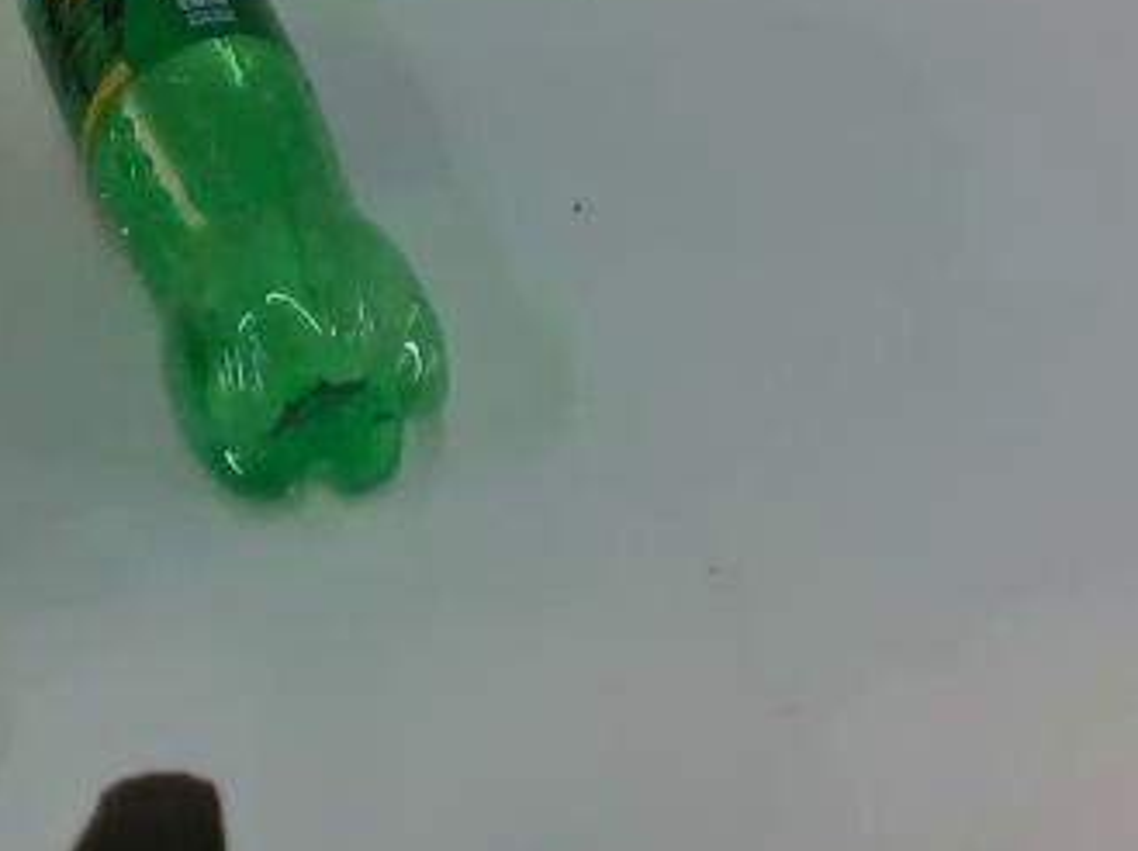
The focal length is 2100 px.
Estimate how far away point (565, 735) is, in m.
0.430
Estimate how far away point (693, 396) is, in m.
0.484
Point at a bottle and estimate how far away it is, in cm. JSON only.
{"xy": [302, 323], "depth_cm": 44.9}
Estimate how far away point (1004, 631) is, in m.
0.439
